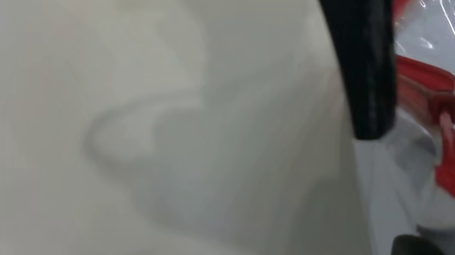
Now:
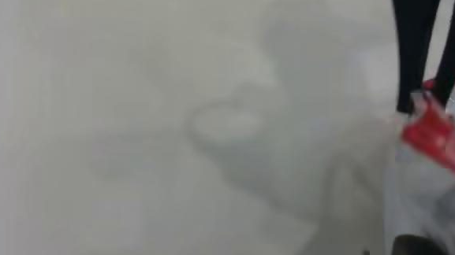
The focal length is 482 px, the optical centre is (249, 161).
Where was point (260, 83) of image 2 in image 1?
[179, 65]
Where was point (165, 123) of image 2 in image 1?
[63, 132]
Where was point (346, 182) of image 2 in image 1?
[291, 172]
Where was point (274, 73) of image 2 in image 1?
[194, 50]
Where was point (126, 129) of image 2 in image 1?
[14, 147]
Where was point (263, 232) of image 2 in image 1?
[193, 253]
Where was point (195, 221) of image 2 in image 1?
[106, 253]
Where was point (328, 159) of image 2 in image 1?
[267, 147]
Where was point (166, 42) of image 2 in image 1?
[60, 31]
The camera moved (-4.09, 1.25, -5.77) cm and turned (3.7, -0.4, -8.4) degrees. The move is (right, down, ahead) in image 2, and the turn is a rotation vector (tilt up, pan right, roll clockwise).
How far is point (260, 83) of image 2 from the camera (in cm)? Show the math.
In image 1: (179, 65)
Lens distortion: small
Corrected for the turn = (179, 65) rotated by (-3.7, 0.4, 8.4) degrees = (196, 88)
Shift in x = 196 - 260 = -64 px
Pixels from centre = 196 - 249 = -53 px
Depth = (focal length × move right - pixels from centre × move ahead) / shift = (482 × (-4.09) - (-53) × (-5.77)) / (-64) = (-1971.38 - 305.81) / (-64) = -2277.19 / (-64) = 35.6 cm
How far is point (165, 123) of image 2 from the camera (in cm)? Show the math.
In image 1: (63, 132)
Lens distortion: small
Corrected for the turn = (63, 132) rotated by (-3.7, 0.4, 8.4) degrees = (71, 137)
Shift in x = 71 - 165 = -94 px
Pixels from centre = 71 - 249 = -178 px
Depth = (focal length × move right - pixels from centre × move ahead) / shift = (482 × (-4.09) - (-178) × (-5.77)) / (-94) = (-1971.38 - 1027.06) / (-94) = -2998.44 / (-94) = 31.9 cm
